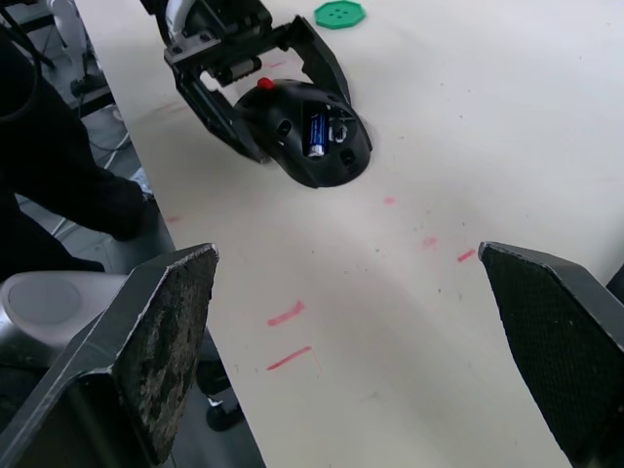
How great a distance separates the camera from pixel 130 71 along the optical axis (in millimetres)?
341

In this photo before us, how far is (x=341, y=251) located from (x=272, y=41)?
16.0 centimetres

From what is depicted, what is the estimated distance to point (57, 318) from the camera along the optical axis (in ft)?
1.151

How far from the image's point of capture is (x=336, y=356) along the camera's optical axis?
0.178 meters

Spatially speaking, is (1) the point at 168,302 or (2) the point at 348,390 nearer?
(1) the point at 168,302

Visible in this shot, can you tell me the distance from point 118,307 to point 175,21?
0.796 feet

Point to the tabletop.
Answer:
[469, 117]

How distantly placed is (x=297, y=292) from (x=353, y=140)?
100 mm

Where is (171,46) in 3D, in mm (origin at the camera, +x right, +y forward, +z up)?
(-85, 231, 113)

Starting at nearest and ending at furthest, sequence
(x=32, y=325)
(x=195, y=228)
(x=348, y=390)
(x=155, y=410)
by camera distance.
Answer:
(x=155, y=410)
(x=348, y=390)
(x=195, y=228)
(x=32, y=325)

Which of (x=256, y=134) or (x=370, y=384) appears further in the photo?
(x=256, y=134)

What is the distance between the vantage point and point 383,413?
161mm

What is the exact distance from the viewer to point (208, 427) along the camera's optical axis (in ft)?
2.669

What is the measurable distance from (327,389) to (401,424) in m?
0.034

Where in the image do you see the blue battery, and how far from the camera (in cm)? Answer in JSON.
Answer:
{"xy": [315, 134], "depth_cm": 23.5}

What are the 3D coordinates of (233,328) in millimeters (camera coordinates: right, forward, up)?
(-38, 191, -49)

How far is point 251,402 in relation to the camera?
169mm

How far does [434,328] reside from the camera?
180 mm

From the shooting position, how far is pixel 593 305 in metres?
0.064
